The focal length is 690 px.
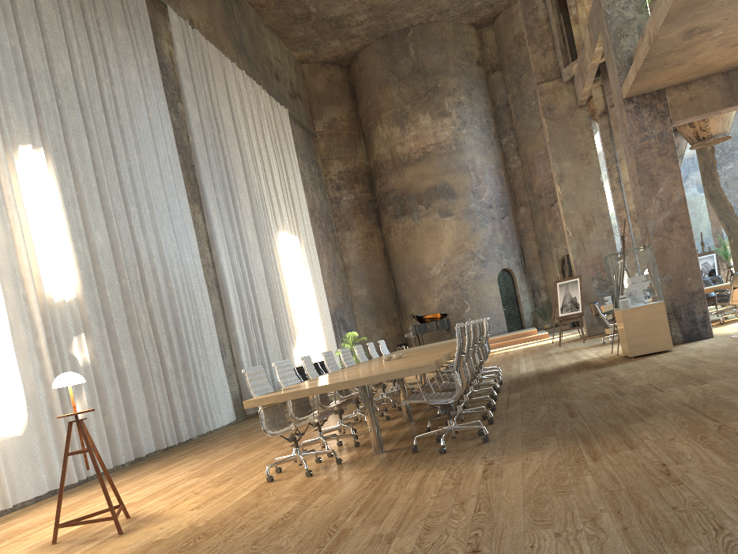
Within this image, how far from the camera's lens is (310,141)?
25.4m

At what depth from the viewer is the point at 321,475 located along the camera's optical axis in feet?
18.8

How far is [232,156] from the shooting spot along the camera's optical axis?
16689 millimetres

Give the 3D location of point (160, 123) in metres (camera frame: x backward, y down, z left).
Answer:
(-13.25, -2.80, 3.86)

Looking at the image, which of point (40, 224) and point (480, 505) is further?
point (40, 224)

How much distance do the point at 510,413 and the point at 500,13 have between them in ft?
73.0

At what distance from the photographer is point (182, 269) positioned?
41.5 ft

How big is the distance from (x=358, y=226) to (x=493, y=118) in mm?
6306

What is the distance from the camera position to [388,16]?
24.5m

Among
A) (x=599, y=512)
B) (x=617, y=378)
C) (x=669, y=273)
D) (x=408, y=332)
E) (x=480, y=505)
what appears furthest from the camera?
(x=408, y=332)

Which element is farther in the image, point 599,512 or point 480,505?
point 480,505

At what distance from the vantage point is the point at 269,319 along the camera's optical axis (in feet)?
53.8

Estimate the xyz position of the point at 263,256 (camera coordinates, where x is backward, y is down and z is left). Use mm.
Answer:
(-17036, -485, 2562)

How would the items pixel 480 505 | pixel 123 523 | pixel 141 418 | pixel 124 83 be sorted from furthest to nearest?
1. pixel 124 83
2. pixel 141 418
3. pixel 123 523
4. pixel 480 505

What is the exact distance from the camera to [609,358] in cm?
1080

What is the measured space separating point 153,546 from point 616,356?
8473mm

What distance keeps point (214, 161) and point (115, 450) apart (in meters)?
7.78

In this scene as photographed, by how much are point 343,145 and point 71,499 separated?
20.8 metres

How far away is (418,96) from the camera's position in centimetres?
2546

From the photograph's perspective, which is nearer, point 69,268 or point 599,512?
point 599,512

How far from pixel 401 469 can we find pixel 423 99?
21614mm

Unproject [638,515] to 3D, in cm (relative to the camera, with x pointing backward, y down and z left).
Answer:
(-303, 107, -122)

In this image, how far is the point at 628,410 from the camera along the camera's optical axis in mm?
5797
